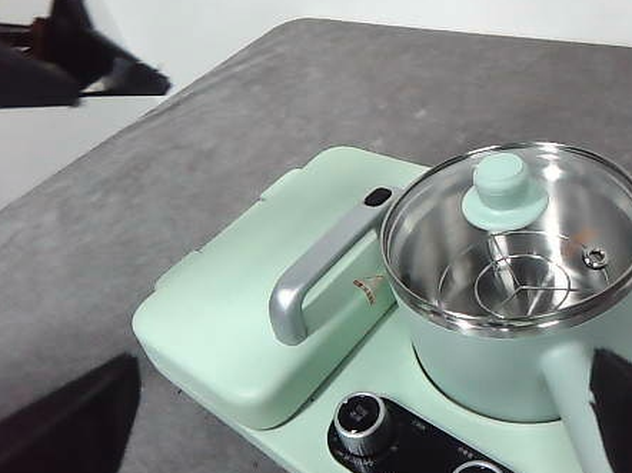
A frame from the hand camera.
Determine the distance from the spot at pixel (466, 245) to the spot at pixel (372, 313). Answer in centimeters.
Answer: About 9.0cm.
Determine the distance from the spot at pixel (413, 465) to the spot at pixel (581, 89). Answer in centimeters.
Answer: About 51.1cm.
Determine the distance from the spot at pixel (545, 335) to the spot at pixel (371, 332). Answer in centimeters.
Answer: About 16.2cm.
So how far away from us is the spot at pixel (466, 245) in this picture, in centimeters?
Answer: That's 41.2cm.
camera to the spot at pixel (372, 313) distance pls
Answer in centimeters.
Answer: Somewhere near 46.0cm.
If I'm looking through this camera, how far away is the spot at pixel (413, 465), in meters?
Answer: Around 0.380m.
